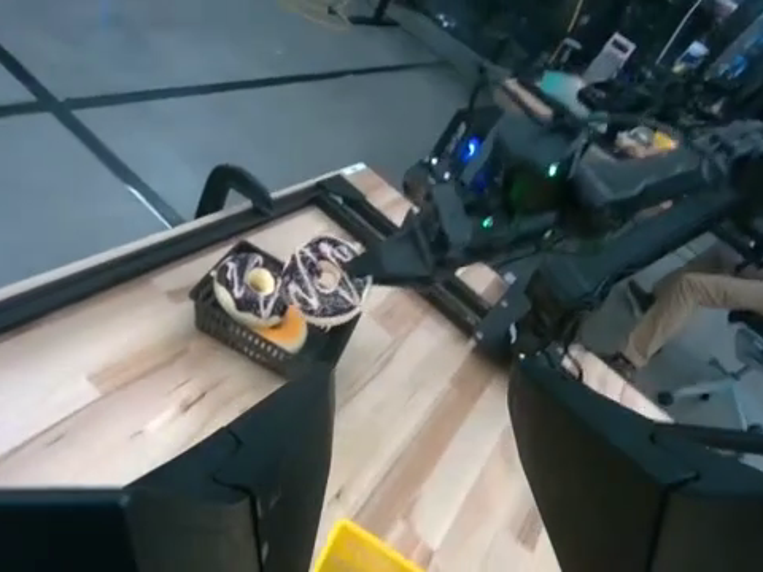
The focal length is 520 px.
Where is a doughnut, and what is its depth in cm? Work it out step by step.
Position in the image: (323, 291)
Edges: (297, 249), (359, 311)
Apparent span = sqrt((359 - 297)**2 + (311 - 249)**2) = 88 px
Physical span ~ 8.2 cm
Distance from the camera = focal length * physical span / apparent span = 520 * 8.2 / 88 = 48.5 cm
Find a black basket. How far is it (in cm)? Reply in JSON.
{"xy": [323, 348], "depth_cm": 53.5}
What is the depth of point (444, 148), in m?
2.61
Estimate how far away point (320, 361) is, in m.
0.53
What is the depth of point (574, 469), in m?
0.08
